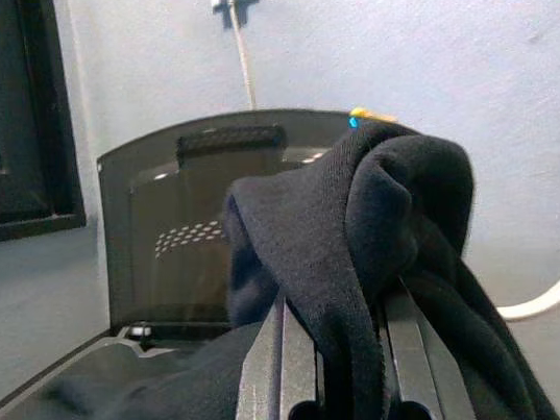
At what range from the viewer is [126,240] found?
0.585 m

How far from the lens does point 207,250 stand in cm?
55.1

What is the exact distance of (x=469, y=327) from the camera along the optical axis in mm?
89

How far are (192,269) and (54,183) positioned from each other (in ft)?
1.100

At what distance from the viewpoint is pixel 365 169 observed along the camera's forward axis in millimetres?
87

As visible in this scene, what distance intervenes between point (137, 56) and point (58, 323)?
18.37 inches

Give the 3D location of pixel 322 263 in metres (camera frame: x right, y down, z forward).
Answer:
(0.008, 0.010, 0.080)

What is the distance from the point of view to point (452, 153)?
0.102 metres

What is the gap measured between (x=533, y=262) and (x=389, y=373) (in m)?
0.535

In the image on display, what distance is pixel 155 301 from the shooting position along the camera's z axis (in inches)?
22.68

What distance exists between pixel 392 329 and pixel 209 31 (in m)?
0.698

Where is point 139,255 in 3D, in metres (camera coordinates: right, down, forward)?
(-0.192, 0.063, 0.581)

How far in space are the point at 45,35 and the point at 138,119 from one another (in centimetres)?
20.2

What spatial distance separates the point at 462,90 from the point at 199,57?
0.411m

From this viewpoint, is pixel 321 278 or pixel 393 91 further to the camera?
pixel 393 91

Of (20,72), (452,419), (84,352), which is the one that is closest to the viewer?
(452,419)

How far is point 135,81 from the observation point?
74.7cm

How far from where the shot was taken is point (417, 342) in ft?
0.246

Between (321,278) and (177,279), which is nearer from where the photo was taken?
(321,278)

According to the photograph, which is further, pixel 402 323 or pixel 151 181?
pixel 151 181

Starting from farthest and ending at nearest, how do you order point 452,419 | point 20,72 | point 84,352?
point 20,72, point 84,352, point 452,419

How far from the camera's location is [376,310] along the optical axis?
84mm

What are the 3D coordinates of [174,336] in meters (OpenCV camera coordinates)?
(-0.135, 0.162, 0.542)
